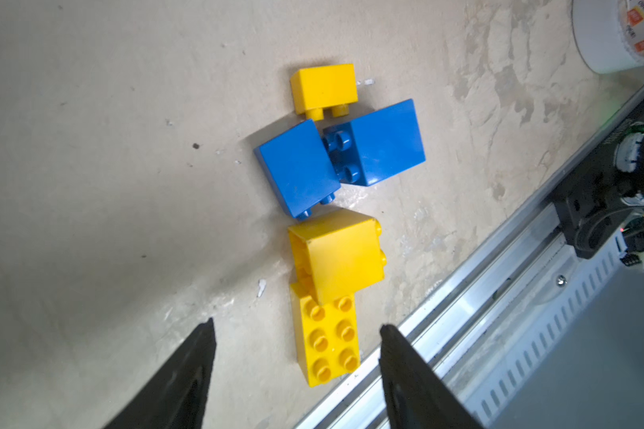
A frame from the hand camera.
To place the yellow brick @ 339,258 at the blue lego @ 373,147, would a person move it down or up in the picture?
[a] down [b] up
b
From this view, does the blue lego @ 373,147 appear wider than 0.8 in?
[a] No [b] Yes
b
